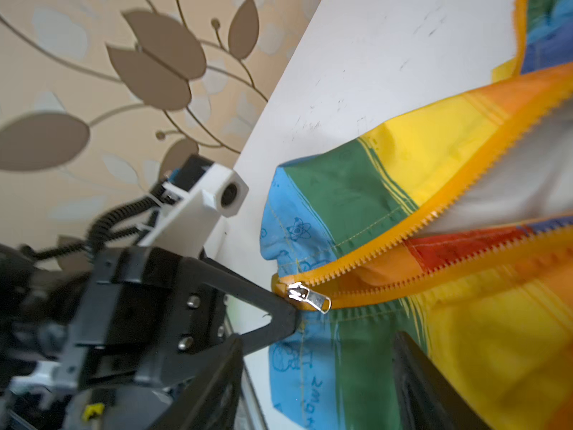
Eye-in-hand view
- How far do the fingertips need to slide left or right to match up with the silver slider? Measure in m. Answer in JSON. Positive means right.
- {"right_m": -0.006}
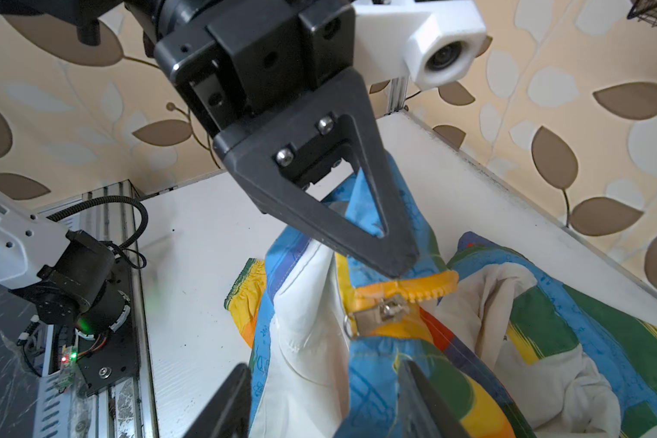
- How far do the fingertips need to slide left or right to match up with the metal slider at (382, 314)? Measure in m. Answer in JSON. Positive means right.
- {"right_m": 0.026}
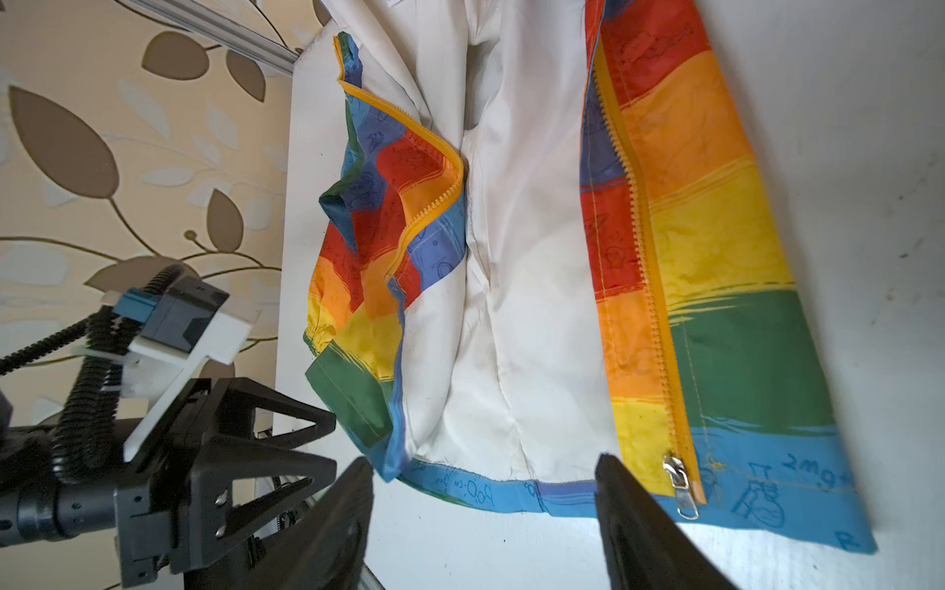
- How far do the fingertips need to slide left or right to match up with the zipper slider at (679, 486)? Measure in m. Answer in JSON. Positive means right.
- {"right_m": 0.103}
